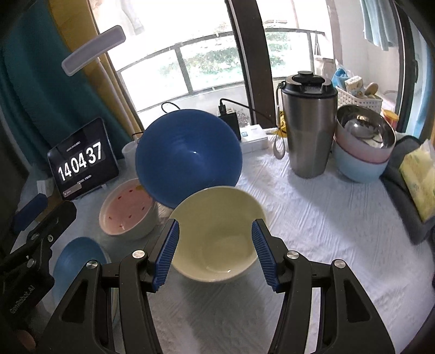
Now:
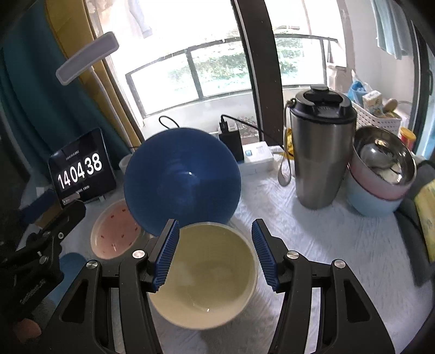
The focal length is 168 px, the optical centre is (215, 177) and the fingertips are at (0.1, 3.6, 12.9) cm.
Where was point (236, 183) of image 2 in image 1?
[237, 158]
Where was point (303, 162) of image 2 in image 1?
[295, 134]
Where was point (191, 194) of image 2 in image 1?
[197, 171]
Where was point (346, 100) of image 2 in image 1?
[328, 81]
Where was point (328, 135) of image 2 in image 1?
[314, 108]
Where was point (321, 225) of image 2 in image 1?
[316, 191]
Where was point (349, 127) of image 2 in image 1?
[331, 101]
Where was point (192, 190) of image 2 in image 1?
[197, 167]
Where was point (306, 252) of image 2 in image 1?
[305, 215]
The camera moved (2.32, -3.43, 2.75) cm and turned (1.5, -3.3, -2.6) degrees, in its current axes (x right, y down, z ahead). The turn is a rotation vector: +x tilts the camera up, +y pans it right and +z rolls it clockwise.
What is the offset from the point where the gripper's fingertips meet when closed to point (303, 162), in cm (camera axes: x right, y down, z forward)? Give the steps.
Same point in image 1: (295, 134)
Lens distortion: too large to triangulate
Depth ≈ 19.2 cm
Right of the camera ≈ 11.3 cm
Down from the camera ≈ -1.9 cm
From the fingertips = (right, down, depth) − fingertips = (11.3, -1.9, 19.2) − (0.1, 3.6, 12.9) = (11.2, -5.5, 6.3) cm
Between the fingers? no
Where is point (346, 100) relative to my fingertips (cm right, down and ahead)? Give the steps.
Same point in image 1: (328, 81)
Lens distortion: too large to triangulate
Depth ≈ 13.2 cm
Right of the camera ≈ 15.0 cm
Down from the camera ≈ -8.9 cm
From the fingertips = (right, down, depth) − fingertips = (15.0, -8.9, 13.2) − (0.1, 3.6, 12.9) = (14.9, -12.5, 0.3) cm
Between the fingers? no
